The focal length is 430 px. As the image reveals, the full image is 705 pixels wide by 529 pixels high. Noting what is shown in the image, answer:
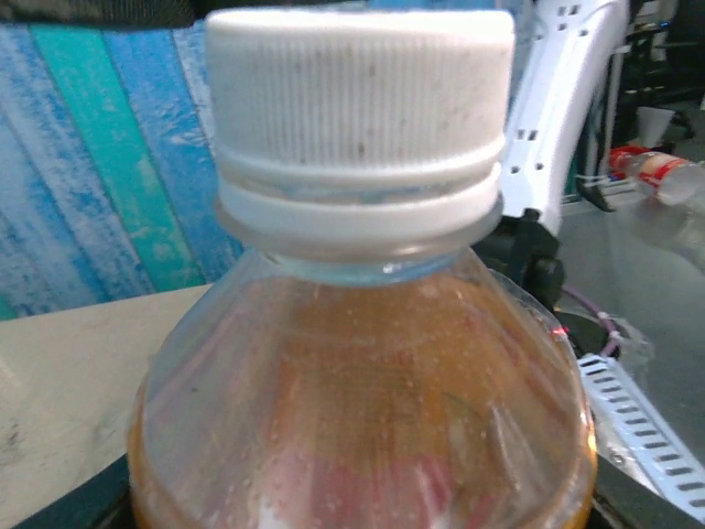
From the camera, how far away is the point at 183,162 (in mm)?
603

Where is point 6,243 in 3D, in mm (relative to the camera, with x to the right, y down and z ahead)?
(-529, -34, 645)

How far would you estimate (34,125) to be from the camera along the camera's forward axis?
565mm

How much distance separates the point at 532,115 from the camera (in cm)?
33.4

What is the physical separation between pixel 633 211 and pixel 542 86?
397 millimetres

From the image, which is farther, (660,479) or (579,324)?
(579,324)

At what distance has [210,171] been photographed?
0.61m

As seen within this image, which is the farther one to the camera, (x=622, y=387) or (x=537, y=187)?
(x=622, y=387)

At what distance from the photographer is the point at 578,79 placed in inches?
12.86

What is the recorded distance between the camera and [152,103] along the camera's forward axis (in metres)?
0.56

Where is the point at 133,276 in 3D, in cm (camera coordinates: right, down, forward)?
(-35.5, 1.8, 68.8)

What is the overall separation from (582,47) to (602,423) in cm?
29.4

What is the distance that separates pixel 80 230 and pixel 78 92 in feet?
0.67

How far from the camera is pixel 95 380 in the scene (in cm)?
48.4

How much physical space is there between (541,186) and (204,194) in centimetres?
47.5

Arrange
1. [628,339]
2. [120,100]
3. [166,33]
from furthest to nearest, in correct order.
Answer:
1. [120,100]
2. [166,33]
3. [628,339]

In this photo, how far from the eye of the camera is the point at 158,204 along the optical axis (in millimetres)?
631
